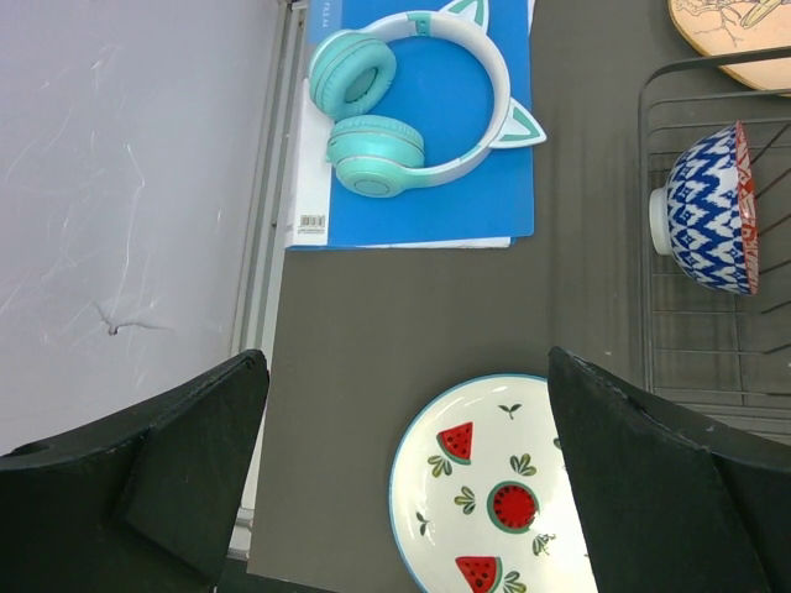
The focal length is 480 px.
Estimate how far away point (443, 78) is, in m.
0.486
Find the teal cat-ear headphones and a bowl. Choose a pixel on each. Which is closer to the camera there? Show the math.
Teal cat-ear headphones: at (375, 151), depth ≈ 41.5 cm
Bowl: at (701, 215), depth ≈ 29.5 cm
Compare the depths: 29.5 < 41.5
Closer to the camera: bowl
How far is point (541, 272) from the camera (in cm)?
43.1
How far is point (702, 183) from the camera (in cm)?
29.5
